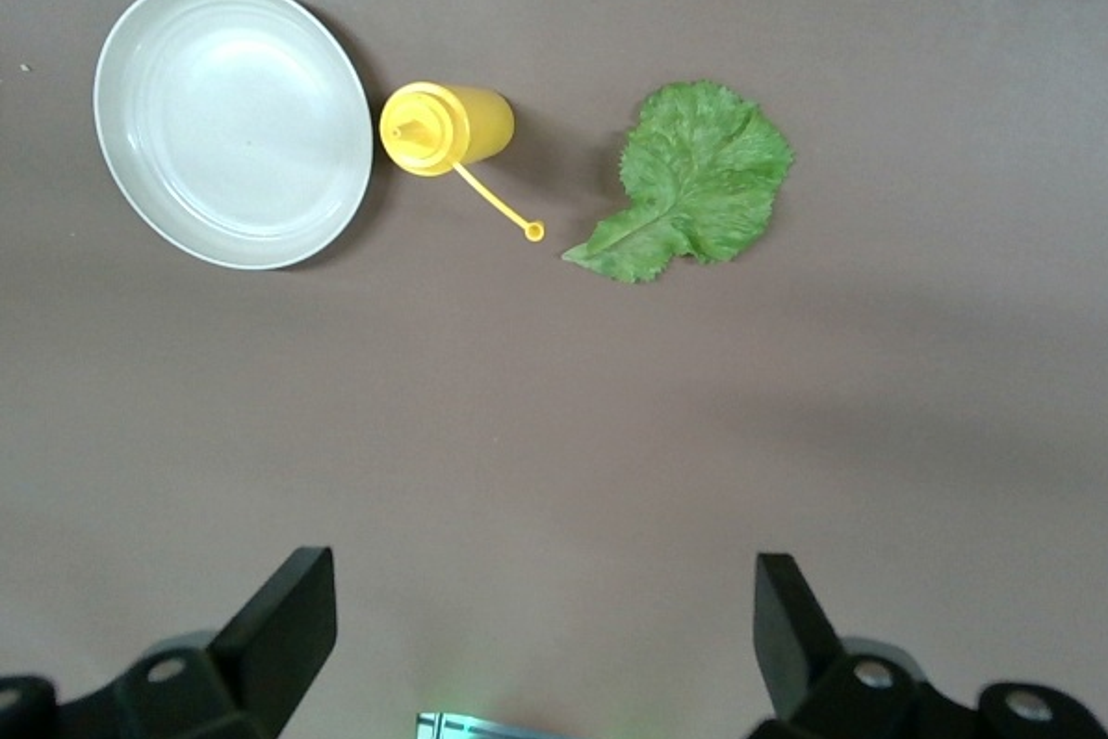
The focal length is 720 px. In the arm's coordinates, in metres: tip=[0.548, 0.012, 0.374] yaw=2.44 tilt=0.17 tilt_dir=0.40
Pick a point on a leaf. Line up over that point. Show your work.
Leaf: pixel (702, 166)
Where the gripper would land: (617, 256)
Error right in the image ≈ 0.059 m
Error up in the image ≈ 0.064 m
Image right, in the arm's axes = (cos(yaw), sin(yaw)) = (cos(2.44), sin(2.44)) = (-0.764, 0.645)
Image up, in the arm's axes = (-sin(yaw), cos(yaw)) = (-0.645, -0.764)
Move = error right × image right + error up × image up = 0.059 × (-0.764, 0.645) + 0.064 × (-0.645, -0.764) = (-0.086, -0.011) m
Goal = tip + move = (0.548, 0.012) + (-0.086, -0.011) = (0.462, 0.001) m
Length of the move = √((-0.086)² + (-0.011)²) = 0.087 m
Lined up already (within 0.02 m)? 0.087 ≥ 0.02, so no
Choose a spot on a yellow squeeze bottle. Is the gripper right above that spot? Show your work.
Yellow squeeze bottle: pixel (438, 129)
Where the gripper would land: (617, 256)
Error right in the image ≈ -0.084 m
Error up in the image ≈ 0.093 m
Image right, in the arm's axes = (cos(yaw), sin(yaw)) = (cos(2.44), sin(2.44)) = (-0.764, 0.645)
Image up, in the arm's axes = (-sin(yaw), cos(yaw)) = (-0.645, -0.764)
Move = error right × image right + error up × image up = -0.084 × (-0.764, 0.645) + 0.093 × (-0.645, -0.764) = (0.004, -0.125) m
Goal = tip + move = (0.548, 0.012) + (0.004, -0.125) = (0.552, -0.113) m
Length of the move = √(0.004² + (-0.125)²) = 0.125 m
Lined up (within 0.02 m)? 0.125 ≥ 0.02, so no
